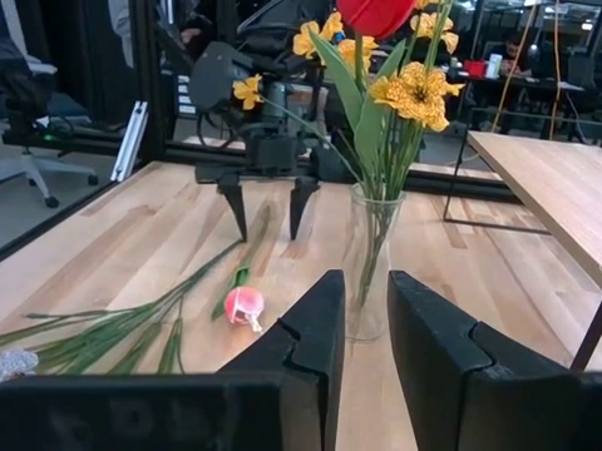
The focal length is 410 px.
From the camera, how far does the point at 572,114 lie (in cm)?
364.4

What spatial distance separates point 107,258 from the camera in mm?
490

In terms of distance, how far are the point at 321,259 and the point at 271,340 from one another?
0.45 metres

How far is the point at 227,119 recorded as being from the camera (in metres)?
0.46

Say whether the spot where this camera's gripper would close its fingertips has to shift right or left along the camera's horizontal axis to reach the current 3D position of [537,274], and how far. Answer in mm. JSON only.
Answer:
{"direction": "right", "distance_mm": 290}

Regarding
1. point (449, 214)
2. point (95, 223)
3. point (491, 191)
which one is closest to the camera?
point (95, 223)

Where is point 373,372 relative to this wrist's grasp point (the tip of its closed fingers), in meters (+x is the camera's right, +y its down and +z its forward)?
(0.043, 0.110, 0.242)

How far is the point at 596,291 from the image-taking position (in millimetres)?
481

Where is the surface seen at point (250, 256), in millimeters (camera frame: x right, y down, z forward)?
(-61, 38, 512)

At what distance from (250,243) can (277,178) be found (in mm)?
107

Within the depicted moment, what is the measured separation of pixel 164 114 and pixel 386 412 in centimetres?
66.1

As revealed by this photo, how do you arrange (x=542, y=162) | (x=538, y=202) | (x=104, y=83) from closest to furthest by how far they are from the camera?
(x=538, y=202), (x=542, y=162), (x=104, y=83)

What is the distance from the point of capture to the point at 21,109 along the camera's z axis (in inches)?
31.72

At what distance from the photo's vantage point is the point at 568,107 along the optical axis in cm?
365.7

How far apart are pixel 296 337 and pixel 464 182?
2.490ft

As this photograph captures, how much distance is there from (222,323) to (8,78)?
684mm

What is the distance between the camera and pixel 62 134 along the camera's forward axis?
0.84 meters

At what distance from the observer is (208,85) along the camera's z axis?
451 mm

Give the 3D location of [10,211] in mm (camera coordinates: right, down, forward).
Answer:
(-1753, -88, 2612)

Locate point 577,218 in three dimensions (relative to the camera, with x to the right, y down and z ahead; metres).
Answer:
(0.224, -0.006, 0.310)

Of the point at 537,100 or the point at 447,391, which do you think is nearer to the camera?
the point at 447,391

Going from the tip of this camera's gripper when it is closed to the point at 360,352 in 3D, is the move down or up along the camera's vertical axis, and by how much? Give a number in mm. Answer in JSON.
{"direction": "down", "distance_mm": 99}

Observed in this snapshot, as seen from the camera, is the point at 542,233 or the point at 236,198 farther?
the point at 542,233

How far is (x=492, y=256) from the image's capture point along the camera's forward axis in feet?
1.79

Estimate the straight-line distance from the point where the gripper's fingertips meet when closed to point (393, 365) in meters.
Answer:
0.28

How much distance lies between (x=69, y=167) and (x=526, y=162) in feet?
10.59
